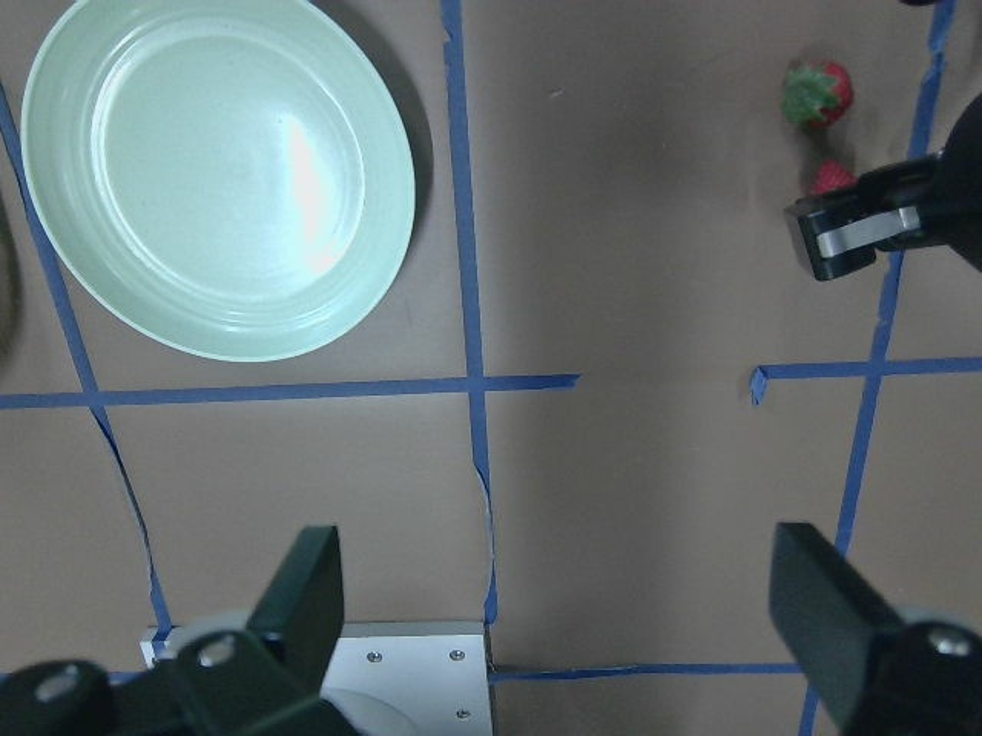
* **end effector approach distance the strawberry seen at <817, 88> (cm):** 20.9
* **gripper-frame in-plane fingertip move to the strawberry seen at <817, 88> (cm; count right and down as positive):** (13.1, -12.9)
